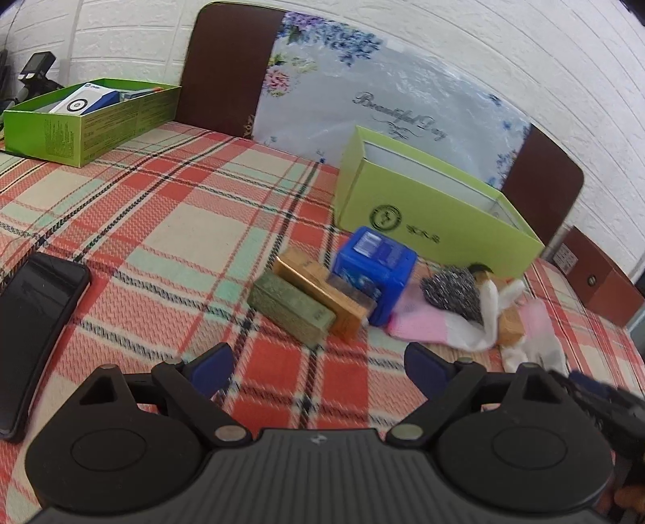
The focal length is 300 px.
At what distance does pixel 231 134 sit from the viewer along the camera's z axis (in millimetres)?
494

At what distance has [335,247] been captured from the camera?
31.3 cm

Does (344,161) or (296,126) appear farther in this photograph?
(296,126)

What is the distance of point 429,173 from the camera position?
42.7 cm

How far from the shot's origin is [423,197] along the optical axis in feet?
0.985

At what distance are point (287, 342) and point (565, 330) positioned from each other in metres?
0.458

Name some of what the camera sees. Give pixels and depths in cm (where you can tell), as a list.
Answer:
- olive carton (288, 308): 20.2 cm
- flat black phone (36, 323)
- checked cloth (161, 218): 25.6 cm
- scratchy steel-wool scrubber (454, 292): 25.3 cm
- gold carton (323, 294): 21.5 cm

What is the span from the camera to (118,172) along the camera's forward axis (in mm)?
288

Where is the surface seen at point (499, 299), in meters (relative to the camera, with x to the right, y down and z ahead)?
(0.165, 0.024, 0.237)

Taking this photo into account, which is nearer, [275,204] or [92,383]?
[92,383]

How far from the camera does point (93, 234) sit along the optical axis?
8.21 inches

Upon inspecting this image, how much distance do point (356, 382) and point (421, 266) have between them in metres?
0.188

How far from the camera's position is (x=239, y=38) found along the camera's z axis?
38.5 centimetres

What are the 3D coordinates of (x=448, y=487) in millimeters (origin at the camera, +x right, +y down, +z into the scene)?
(24, 40, 41)

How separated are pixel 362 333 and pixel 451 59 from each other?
1.614 ft

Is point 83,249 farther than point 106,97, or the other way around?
point 106,97

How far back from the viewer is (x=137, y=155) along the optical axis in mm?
329

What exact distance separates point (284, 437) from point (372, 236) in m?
0.203
